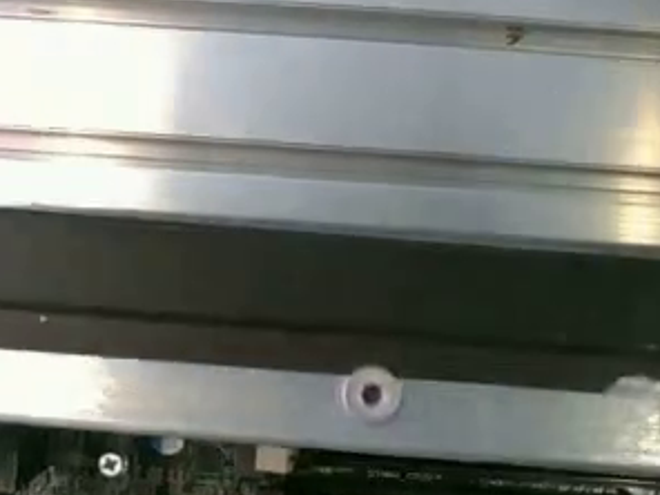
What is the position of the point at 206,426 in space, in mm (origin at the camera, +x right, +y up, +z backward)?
(-11, -15, -75)

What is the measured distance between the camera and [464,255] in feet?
0.251

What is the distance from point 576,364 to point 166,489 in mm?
169

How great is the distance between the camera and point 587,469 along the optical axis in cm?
7.9

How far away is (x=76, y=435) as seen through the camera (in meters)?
0.224

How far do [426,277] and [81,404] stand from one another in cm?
3.2

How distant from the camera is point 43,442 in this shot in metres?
0.221

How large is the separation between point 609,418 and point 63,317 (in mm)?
48

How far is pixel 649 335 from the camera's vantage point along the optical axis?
7.7cm

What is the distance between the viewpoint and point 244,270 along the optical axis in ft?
0.246

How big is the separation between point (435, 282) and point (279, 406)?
17 millimetres

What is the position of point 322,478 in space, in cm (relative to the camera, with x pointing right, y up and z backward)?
(-0.2, -5.9, -22.4)

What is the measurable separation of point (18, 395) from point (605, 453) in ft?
0.168

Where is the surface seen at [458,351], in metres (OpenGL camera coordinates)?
(0.011, -0.009, -0.077)

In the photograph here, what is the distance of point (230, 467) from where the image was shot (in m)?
0.225

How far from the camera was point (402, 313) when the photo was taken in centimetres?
7.6

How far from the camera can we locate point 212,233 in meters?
0.075

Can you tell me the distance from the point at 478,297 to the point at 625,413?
1.7cm
